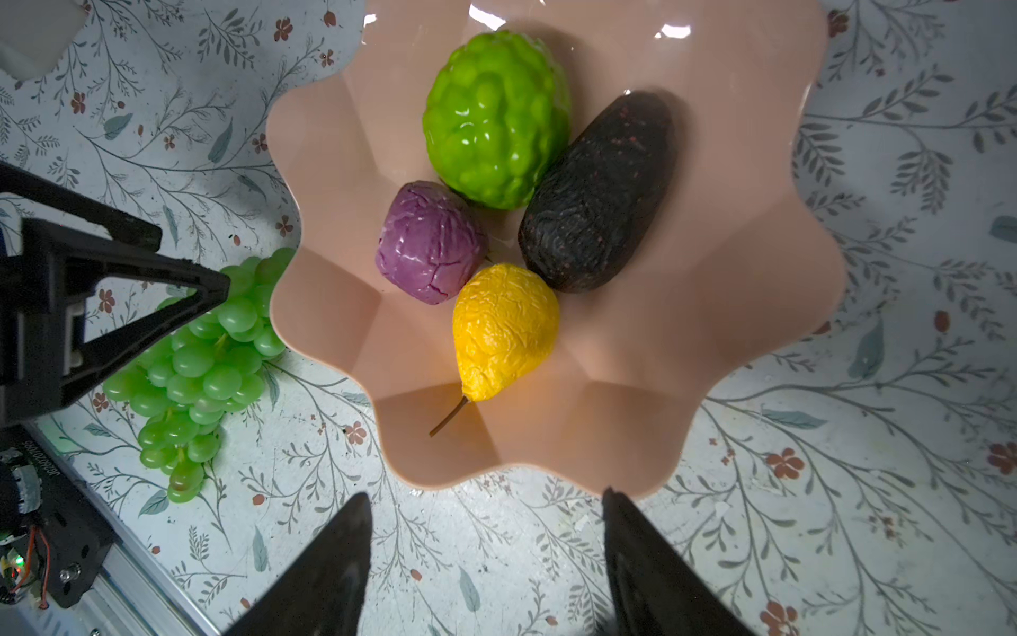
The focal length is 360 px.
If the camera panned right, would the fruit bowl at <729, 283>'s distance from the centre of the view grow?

no

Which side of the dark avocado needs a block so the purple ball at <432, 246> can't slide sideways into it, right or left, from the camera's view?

left

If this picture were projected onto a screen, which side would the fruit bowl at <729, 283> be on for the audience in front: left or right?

right

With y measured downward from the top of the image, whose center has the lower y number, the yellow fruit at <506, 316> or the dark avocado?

the dark avocado

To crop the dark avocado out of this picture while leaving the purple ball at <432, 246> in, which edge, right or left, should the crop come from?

right

